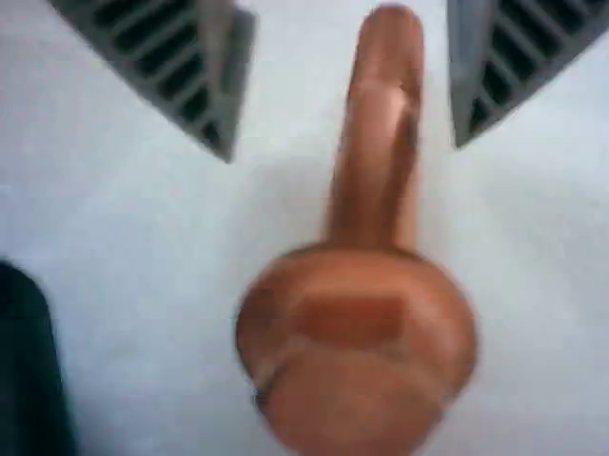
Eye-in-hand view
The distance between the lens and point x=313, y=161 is 12 centimeters.
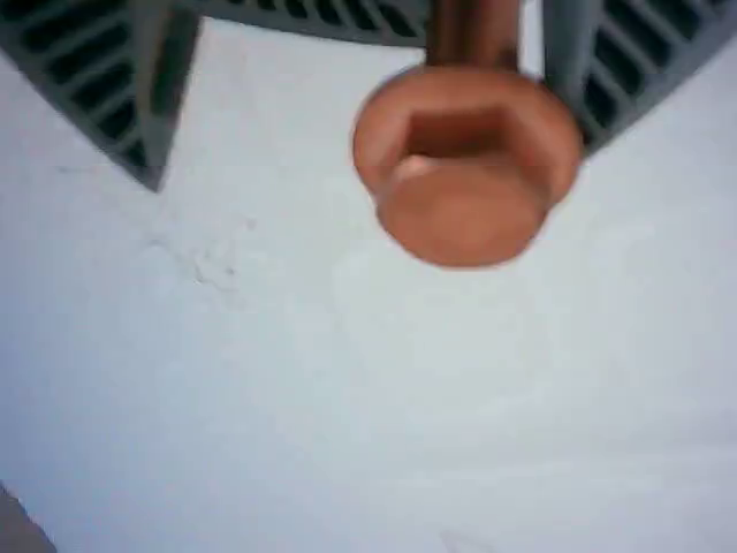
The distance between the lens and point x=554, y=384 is 28 centimeters.
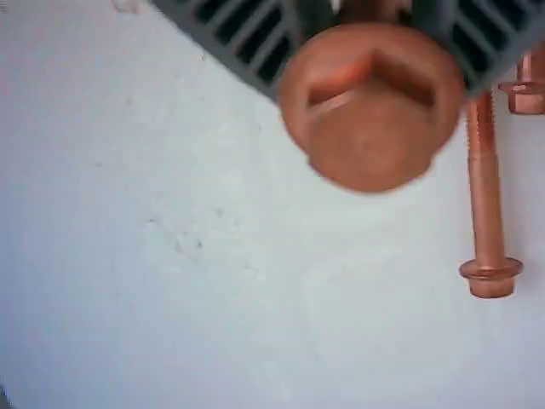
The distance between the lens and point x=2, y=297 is 23 centimeters.
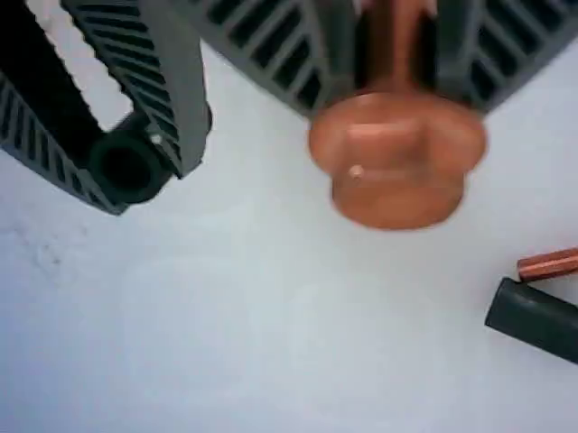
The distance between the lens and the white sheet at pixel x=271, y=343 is 30 centimeters.
